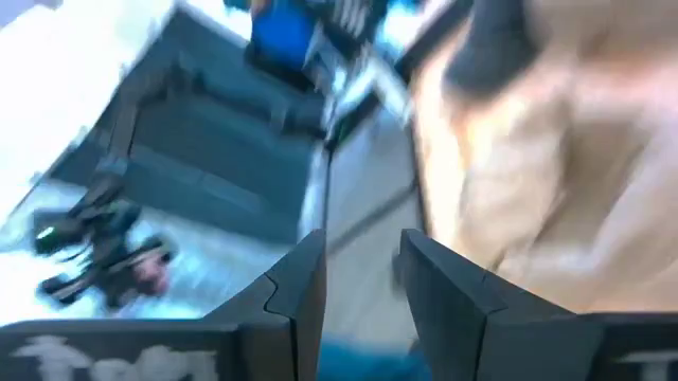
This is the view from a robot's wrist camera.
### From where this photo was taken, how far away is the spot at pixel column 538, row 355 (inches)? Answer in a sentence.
Relative to the camera, the spot at pixel column 538, row 355 sits at a depth of 1.9 inches.

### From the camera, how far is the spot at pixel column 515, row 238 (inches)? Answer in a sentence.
The spot at pixel column 515, row 238 has a depth from the camera of 13.7 inches.

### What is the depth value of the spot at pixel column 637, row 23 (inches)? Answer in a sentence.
The spot at pixel column 637, row 23 appears at a camera distance of 12.6 inches.

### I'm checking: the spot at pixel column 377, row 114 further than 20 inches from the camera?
yes

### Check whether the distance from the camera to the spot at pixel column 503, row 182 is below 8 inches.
no

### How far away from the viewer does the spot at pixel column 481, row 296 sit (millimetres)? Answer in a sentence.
From where the picture was taken, the spot at pixel column 481, row 296 is about 66 millimetres away.

